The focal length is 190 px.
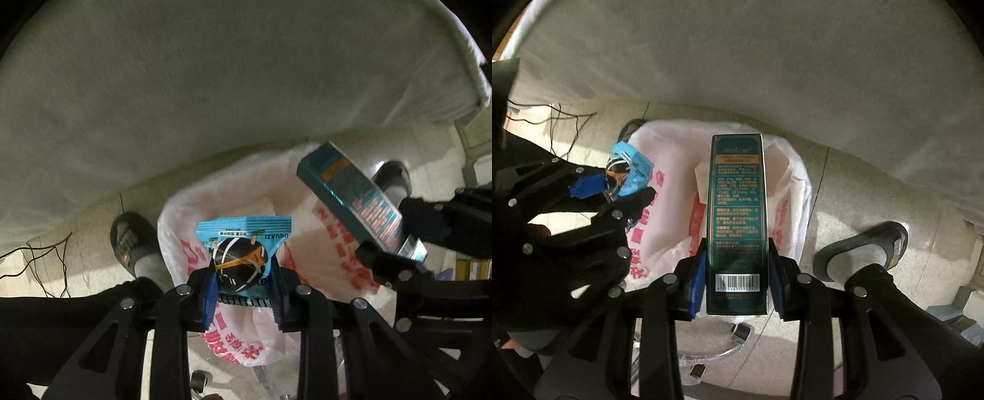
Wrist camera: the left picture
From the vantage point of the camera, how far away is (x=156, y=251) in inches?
13.34

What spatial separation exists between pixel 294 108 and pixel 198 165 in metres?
0.31

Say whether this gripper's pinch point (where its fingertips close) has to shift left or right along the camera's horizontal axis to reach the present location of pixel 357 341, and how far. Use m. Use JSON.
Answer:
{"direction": "right", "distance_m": 0.041}

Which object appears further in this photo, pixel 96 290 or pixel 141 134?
pixel 96 290

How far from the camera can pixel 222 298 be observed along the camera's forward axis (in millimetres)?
98

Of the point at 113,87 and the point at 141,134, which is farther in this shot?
the point at 141,134

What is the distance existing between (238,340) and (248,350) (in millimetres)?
22

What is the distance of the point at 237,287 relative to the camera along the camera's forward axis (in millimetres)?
93

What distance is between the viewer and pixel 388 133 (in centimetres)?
45.3

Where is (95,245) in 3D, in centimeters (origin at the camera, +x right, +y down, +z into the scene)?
(-40.9, 10.5, 39.6)

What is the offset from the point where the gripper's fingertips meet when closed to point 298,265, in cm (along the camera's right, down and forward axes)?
(11.0, 8.2, 22.4)

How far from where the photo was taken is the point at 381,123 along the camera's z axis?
0.714ft

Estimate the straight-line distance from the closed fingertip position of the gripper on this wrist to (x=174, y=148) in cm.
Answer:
11.5

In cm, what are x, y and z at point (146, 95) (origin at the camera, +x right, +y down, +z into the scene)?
(-5.4, -6.2, 8.2)

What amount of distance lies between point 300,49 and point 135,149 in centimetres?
14.4

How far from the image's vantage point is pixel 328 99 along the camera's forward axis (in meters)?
0.14

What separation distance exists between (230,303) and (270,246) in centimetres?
4.1

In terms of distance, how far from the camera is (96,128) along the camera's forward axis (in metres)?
0.08

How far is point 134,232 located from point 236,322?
26.8 cm

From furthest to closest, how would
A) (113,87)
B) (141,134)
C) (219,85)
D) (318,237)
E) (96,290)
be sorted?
(96,290) → (318,237) → (141,134) → (219,85) → (113,87)

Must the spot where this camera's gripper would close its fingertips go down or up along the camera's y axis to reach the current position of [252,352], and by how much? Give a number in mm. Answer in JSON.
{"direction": "down", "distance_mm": 145}

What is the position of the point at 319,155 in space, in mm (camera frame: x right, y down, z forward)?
(54, -37, 122)

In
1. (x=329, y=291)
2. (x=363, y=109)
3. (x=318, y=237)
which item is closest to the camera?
(x=363, y=109)

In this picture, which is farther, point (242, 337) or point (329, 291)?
point (329, 291)

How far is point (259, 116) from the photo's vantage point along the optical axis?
152mm

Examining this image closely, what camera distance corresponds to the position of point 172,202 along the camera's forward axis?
0.598 feet

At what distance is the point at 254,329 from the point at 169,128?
0.26 m
